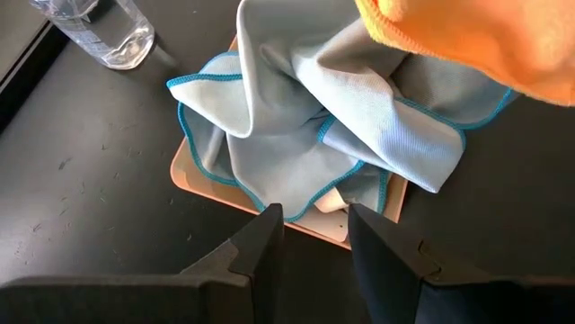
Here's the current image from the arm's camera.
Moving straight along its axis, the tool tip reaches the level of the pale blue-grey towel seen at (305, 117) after 10.0 centimeters.
